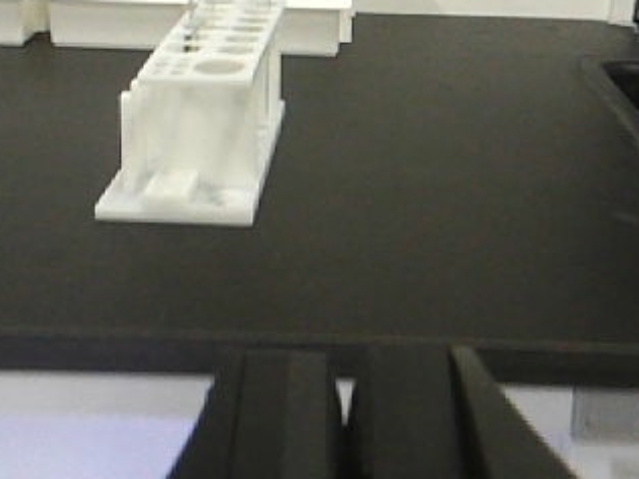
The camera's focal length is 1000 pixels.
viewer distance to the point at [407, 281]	566 millimetres.
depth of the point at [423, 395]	110 millimetres.
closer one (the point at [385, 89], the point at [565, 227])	The point at [565, 227].
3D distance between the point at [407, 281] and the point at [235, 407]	463 millimetres.
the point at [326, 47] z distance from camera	992 millimetres.
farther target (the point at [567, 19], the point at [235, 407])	The point at [567, 19].
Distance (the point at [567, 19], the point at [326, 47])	345 millimetres.
